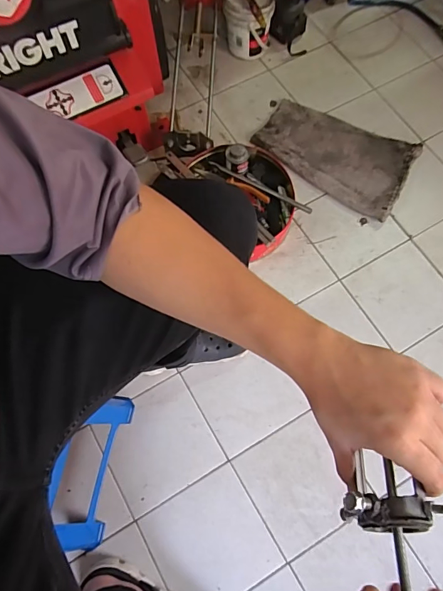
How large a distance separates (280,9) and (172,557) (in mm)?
1270

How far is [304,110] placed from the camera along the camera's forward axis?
103.2 cm

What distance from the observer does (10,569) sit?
340 mm

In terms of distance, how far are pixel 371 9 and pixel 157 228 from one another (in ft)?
4.091

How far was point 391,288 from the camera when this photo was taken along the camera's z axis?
0.851 metres

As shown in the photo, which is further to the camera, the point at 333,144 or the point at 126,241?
the point at 333,144

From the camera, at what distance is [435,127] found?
1.021 meters

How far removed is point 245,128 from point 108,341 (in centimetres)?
79.5

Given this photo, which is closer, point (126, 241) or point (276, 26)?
point (126, 241)

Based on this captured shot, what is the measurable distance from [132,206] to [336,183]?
74.8cm

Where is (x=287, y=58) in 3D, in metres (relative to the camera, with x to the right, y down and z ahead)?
(0.181, -0.630, 1.118)

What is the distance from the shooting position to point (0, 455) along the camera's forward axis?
0.367m

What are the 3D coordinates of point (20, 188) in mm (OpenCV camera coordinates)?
(-119, -62, 247)

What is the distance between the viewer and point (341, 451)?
0.293 meters

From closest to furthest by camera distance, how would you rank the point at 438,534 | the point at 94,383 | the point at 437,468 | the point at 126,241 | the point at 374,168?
the point at 437,468 → the point at 126,241 → the point at 94,383 → the point at 438,534 → the point at 374,168

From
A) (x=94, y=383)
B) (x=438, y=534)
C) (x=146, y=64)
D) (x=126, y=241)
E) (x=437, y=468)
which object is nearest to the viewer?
(x=437, y=468)

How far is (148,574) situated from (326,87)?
3.845 feet

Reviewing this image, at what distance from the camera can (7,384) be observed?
1.243 ft

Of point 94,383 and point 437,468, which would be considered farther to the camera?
point 94,383

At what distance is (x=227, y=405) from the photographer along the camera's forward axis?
76.5 cm

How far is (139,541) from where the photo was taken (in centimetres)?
67.6

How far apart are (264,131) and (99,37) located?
1.404 ft

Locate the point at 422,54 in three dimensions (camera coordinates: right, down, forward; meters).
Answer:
(0.546, -0.645, 1.111)
